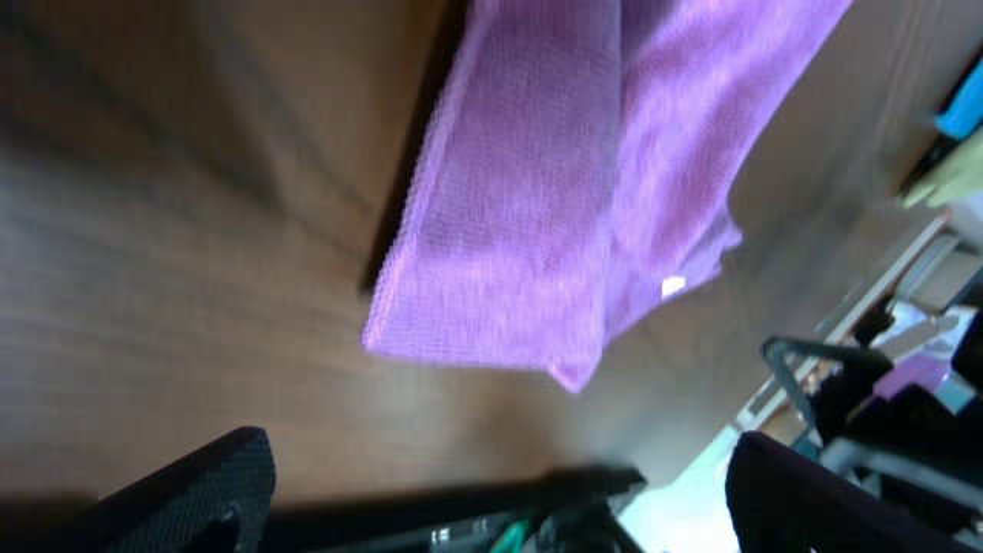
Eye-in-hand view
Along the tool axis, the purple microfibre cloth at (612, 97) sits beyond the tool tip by 6.0 centimetres.
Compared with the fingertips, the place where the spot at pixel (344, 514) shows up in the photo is lower.
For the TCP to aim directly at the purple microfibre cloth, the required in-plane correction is 3.0 centimetres right and 5.8 centimetres up.
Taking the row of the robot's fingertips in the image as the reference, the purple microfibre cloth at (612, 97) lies above it.
